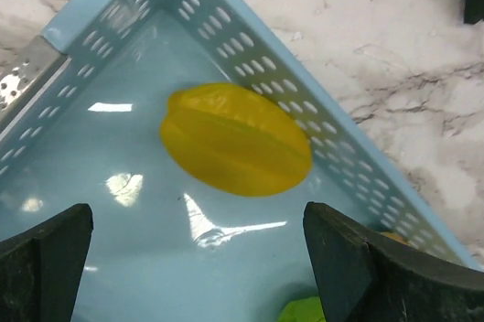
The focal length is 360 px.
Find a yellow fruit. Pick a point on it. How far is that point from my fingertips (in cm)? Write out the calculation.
Where the fingertips would meet: pixel (197, 209), depth ≈ 14.9 cm
Yellow fruit: pixel (223, 132), depth ≈ 19.3 cm
Ahead = object depth - fingertip depth = 19.3 - 14.9 = 4.4 cm
Right of the fingertips ≈ 1.2 cm
Down from the fingertips ≈ -3.6 cm
Distance = sqrt(ahead^2 + right^2 + down^2) = sqrt(4.4^2 + 1.2^2 + (-3.6)^2) = 5.8 cm
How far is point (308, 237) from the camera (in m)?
0.14
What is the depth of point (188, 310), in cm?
25.9
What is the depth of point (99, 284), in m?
0.24
